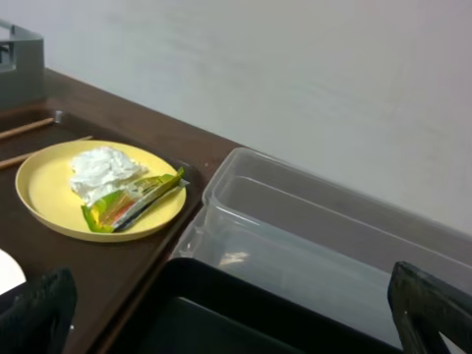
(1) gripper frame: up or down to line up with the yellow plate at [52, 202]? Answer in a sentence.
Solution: In the gripper's frame, the vertical direction toward the yellow plate at [52, 202] is down.
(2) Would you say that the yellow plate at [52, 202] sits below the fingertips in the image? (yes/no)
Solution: No.
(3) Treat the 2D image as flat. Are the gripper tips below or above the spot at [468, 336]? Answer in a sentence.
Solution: The gripper tips appear above the spot at [468, 336] in the 2D image.
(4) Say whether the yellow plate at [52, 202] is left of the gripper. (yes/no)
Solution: yes
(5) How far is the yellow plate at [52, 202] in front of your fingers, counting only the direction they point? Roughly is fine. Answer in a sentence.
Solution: To be level with the yellow plate at [52, 202], the gripper must still advance 22 cm.
